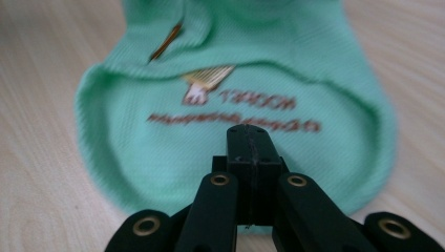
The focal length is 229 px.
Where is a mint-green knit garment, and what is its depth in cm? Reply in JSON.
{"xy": [236, 105], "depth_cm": 11.8}
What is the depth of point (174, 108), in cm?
12.0
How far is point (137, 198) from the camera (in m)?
0.095
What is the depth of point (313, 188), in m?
0.066
